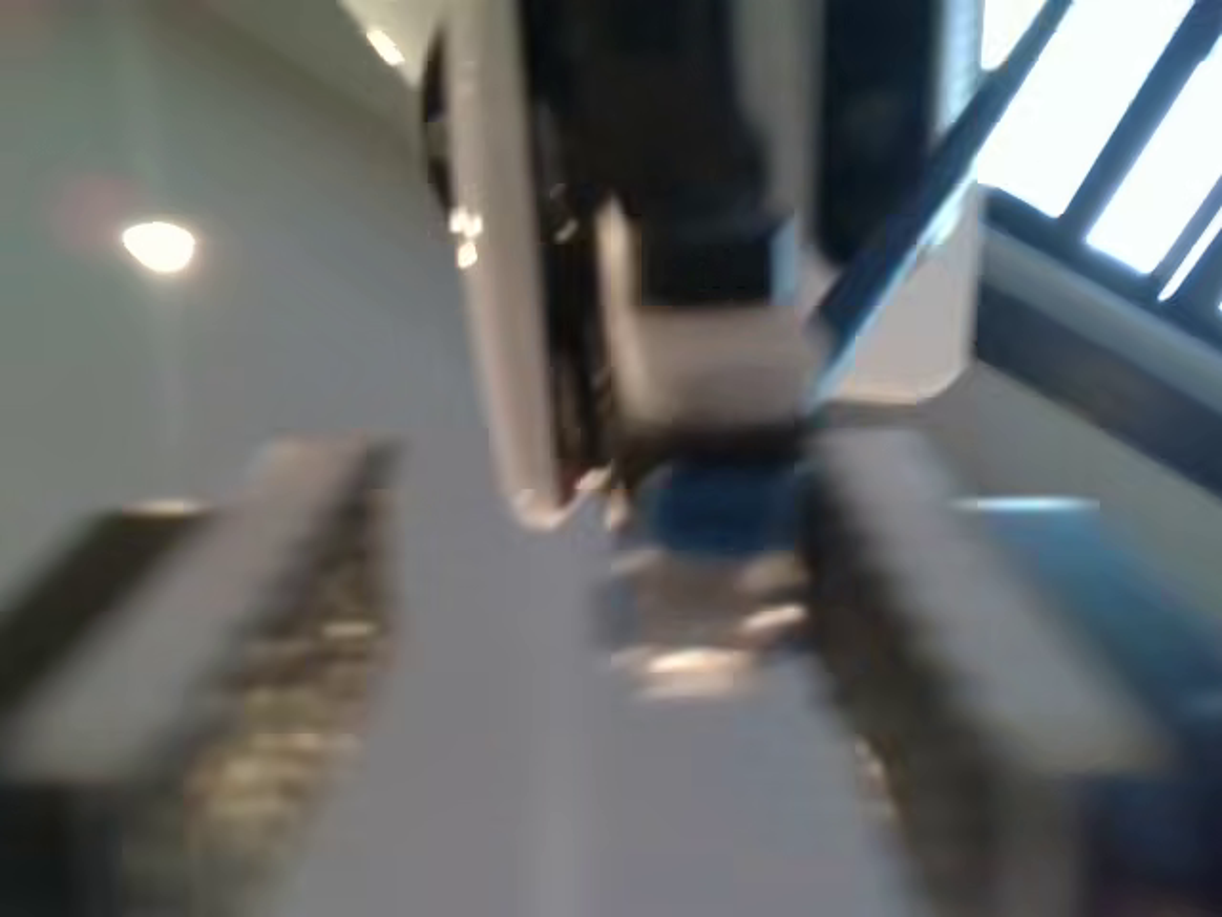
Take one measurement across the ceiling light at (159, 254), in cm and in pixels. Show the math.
Physical size: about 9.2 cm
Opposite edges: (159, 220), (159, 276)
Apparent size = 276 - 220 = 56 px
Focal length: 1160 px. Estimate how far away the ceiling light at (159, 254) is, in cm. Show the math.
Distance = focal length * physical size / apparent size = 1160 * 9.2 / 56 = 190.6 cm
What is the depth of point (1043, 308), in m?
2.080
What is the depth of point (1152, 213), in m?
2.033
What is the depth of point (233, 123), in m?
2.043
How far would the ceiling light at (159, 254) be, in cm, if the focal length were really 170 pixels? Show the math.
Distance = focal length * physical size / apparent size = 170 * 9.2 / 56 = 27.9 cm
